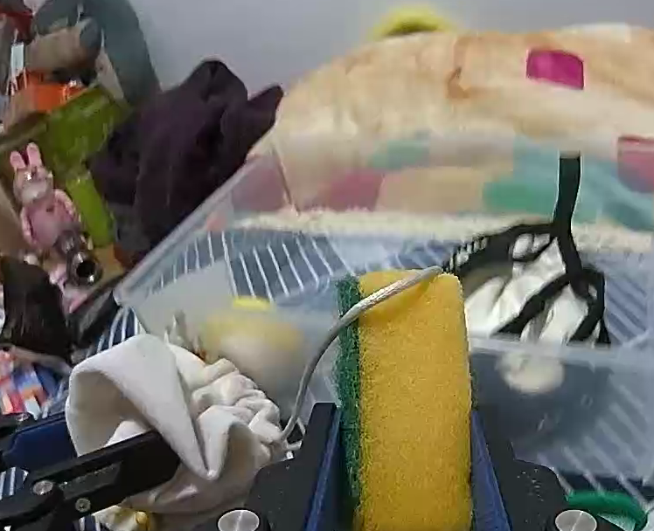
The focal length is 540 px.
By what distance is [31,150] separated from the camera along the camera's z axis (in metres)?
1.08

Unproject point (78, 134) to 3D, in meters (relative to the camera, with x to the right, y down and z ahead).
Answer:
(-0.791, -0.412, 1.547)

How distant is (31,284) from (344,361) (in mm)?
826

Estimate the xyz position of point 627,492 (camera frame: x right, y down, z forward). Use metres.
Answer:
(0.113, 0.087, 0.170)

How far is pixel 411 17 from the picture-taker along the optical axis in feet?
4.70

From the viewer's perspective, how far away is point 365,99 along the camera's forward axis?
30.23 inches

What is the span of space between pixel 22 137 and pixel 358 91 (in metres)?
1.25

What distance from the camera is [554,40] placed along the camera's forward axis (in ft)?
2.39

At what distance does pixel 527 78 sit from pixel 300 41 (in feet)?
3.53

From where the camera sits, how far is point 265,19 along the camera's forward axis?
1571 millimetres

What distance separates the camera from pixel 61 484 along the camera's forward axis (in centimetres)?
13.3

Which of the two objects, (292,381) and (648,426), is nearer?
(648,426)

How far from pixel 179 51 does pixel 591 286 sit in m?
1.78

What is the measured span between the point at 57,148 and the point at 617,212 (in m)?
1.61

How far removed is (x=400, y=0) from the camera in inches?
56.19

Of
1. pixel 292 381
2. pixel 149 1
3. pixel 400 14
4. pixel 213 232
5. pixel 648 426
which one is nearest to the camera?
pixel 648 426

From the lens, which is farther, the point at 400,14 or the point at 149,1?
the point at 149,1

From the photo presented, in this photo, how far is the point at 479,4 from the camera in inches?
53.74

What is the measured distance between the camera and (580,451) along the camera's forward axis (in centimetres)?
17.6

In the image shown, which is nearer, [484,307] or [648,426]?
[648,426]

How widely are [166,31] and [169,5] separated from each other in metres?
0.09

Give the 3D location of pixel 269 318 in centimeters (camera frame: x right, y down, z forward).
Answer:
(-2.1, 1.9, 19.9)

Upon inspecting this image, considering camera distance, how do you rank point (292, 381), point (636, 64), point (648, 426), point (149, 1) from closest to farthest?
1. point (648, 426)
2. point (292, 381)
3. point (636, 64)
4. point (149, 1)
